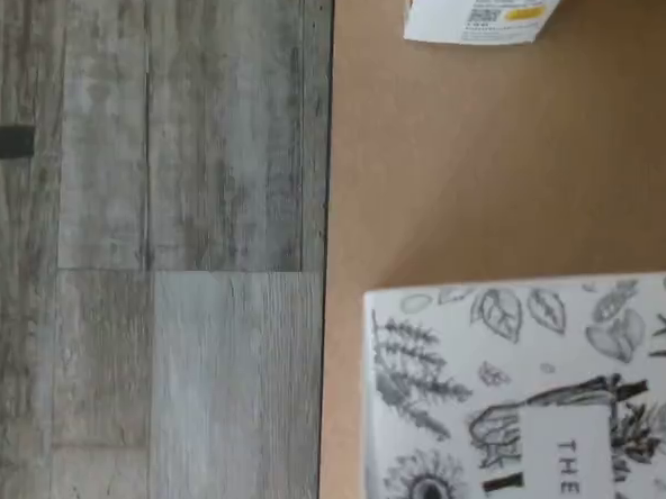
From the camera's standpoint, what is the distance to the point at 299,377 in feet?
1.216

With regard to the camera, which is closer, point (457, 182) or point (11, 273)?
point (457, 182)

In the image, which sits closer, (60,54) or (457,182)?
(457,182)

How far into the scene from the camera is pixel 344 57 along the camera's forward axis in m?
0.309

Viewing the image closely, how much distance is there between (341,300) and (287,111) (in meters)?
0.133

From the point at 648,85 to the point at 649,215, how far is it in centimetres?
5.8

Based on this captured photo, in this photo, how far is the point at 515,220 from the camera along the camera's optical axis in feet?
0.984

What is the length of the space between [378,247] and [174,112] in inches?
6.16

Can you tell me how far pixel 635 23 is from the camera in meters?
0.305

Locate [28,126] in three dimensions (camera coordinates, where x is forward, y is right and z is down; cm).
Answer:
(38.7, -17.0, -6.8)

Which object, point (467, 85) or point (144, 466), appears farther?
point (144, 466)

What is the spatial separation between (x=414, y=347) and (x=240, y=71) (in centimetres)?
30.1

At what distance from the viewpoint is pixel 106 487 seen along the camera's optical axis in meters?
0.368

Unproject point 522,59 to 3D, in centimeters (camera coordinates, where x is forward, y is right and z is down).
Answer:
(30.5, 8.5, -8.5)

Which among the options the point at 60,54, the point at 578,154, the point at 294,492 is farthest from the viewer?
the point at 60,54

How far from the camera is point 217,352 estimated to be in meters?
0.373

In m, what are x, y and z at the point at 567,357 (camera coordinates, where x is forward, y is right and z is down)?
(0.114, 0.040, 0.018)

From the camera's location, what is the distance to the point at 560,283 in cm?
11.7

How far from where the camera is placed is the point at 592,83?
11.95 inches

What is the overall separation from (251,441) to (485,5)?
24.7 cm

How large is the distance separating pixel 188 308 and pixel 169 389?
0.148 feet

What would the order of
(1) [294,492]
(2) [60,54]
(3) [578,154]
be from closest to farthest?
1. (3) [578,154]
2. (1) [294,492]
3. (2) [60,54]

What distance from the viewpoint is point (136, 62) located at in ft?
1.273
